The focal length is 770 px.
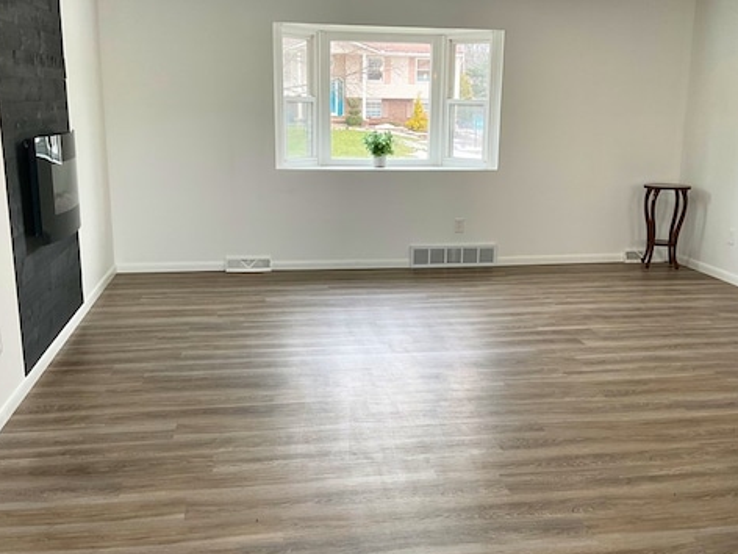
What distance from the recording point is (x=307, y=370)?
167 inches

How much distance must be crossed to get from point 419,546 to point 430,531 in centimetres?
11

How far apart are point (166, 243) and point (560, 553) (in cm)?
487

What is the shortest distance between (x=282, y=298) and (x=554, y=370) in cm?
231

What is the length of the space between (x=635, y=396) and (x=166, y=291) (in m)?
3.60

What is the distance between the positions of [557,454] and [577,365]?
3.90 feet

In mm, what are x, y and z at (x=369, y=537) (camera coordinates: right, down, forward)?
(3, 882, 2613)

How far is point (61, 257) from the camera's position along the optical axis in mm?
4718

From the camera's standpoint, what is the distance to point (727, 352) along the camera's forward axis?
4.55 meters

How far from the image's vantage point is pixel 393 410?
3685 millimetres

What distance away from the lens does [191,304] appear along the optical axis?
5606mm

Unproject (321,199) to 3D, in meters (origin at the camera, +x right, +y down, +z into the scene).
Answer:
(-0.41, -0.66, 6.70)

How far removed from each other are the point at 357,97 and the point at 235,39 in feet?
3.82

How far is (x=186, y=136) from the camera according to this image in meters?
6.45

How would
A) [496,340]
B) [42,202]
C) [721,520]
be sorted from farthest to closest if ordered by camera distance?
[496,340] → [42,202] → [721,520]

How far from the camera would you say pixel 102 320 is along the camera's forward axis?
5.21m

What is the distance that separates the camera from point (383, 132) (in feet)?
22.8

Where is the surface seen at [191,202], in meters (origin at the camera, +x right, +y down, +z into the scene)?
(-1.48, -0.62, 6.57)

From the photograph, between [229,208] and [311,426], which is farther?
[229,208]

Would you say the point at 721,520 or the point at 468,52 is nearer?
the point at 721,520

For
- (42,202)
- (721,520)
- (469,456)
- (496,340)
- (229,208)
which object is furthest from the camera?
(229,208)

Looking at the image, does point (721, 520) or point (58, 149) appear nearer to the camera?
point (721, 520)

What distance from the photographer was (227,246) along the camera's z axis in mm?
6685
